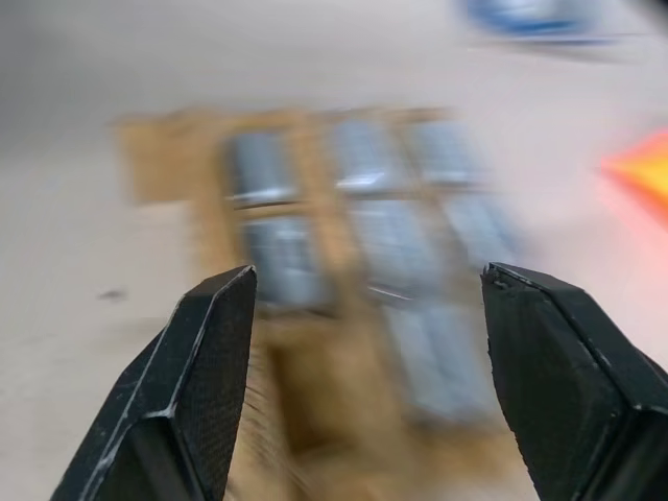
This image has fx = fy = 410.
Query: How far off is point (478, 184) from whoever took this picture?
Result: 187 mm
Query: Which is nearer to the camera, would you say: point (436, 297) or point (371, 141)?
Result: point (436, 297)
Query: what is distance of point (634, 203) to the camera
Result: 267 mm
Query: Okay, point (363, 443) versus point (206, 349): which one's closer to the camera?
Result: point (206, 349)
Query: What's the depth to point (630, 388)?
Result: 57 mm
Query: Distance, point (363, 443) to point (436, 297)?
Result: 56 mm
